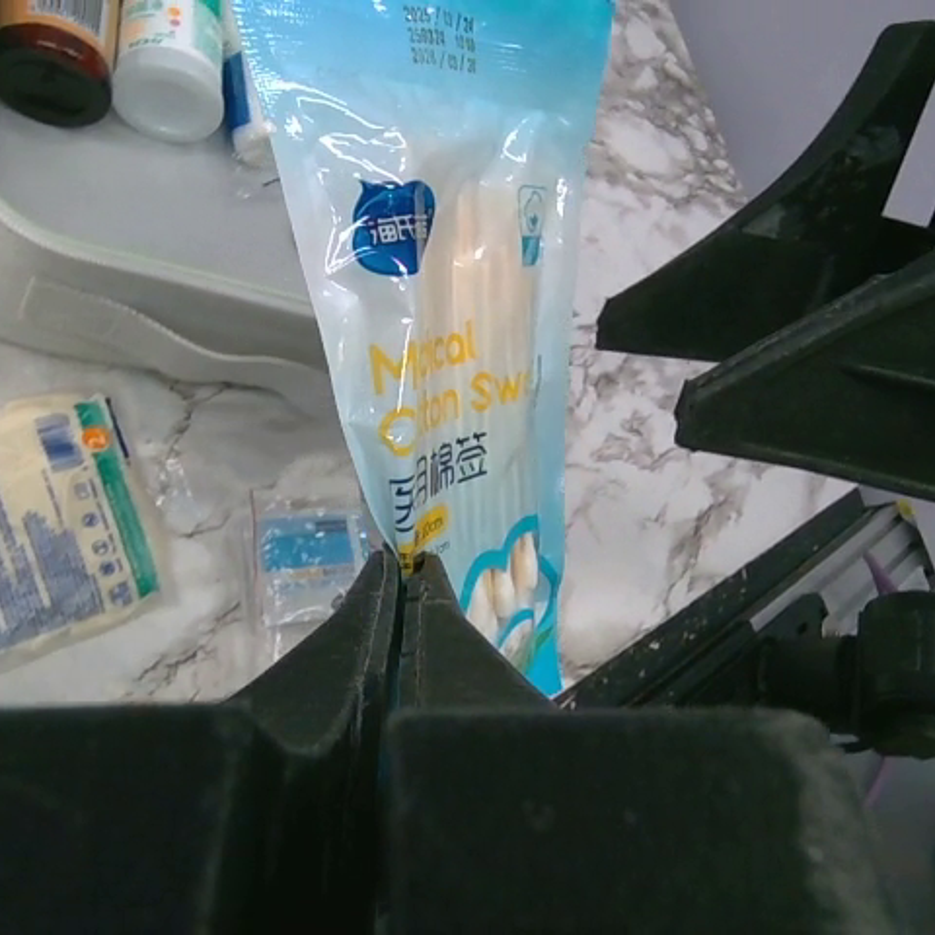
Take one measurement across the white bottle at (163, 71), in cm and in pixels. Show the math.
Physical span ≈ 4.1 cm
Endpoints: (115, 71), (219, 71)
Span in the image = 219 - 115 = 104 px
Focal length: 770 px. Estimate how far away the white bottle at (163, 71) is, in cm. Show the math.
Depth = focal length * physical span / span in the image = 770 * 4.1 / 104 = 30.4 cm
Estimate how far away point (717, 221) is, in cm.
65.3
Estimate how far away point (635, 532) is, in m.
0.49
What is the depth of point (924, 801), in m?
0.61
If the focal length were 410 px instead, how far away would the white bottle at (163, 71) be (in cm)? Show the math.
Depth = focal length * physical span / span in the image = 410 * 4.1 / 104 = 16.2 cm
